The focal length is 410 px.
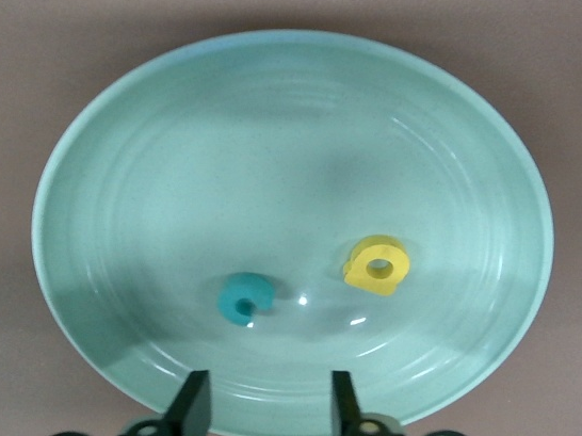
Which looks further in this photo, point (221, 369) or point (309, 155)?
point (221, 369)

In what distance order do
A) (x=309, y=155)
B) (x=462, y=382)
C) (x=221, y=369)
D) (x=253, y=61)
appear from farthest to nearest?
1. (x=221, y=369)
2. (x=462, y=382)
3. (x=309, y=155)
4. (x=253, y=61)

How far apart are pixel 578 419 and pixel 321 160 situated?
9.24 inches

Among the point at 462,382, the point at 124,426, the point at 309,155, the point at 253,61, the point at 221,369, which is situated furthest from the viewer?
the point at 124,426

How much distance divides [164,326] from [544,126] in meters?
0.183

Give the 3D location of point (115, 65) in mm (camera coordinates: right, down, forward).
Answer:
(-61, -53, 145)

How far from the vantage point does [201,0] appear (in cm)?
13.4

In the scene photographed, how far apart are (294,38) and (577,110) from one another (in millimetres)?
107

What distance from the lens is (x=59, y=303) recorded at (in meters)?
0.167

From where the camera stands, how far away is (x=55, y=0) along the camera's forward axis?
13.5 centimetres

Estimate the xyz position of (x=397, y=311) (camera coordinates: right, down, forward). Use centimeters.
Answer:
(5.0, 4.5, 19.4)

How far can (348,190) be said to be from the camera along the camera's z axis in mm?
164

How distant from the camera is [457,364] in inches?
7.41

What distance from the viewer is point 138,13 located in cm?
13.6

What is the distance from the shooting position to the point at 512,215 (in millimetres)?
153

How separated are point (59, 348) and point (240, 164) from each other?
0.500ft

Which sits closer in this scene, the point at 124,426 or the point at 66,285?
the point at 66,285

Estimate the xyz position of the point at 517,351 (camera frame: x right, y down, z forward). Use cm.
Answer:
(12.0, 7.1, 21.4)

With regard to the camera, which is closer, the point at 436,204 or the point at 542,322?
the point at 436,204

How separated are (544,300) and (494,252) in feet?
0.181

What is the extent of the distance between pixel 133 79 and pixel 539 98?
13.7cm

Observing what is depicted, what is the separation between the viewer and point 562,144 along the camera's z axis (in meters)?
0.155

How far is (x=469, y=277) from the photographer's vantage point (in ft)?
0.583
